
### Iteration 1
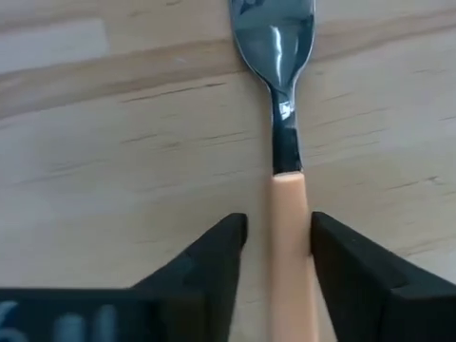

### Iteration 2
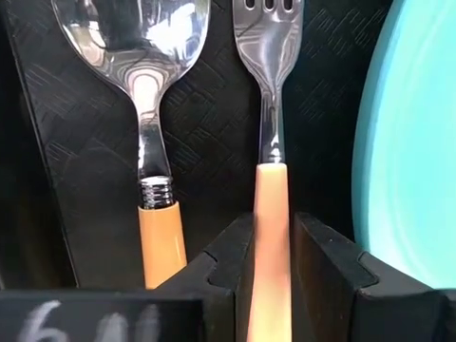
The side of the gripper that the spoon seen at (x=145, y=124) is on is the left.
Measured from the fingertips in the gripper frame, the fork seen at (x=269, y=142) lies 0 centimeters left, 3 centimeters up and 0 centimeters forward.
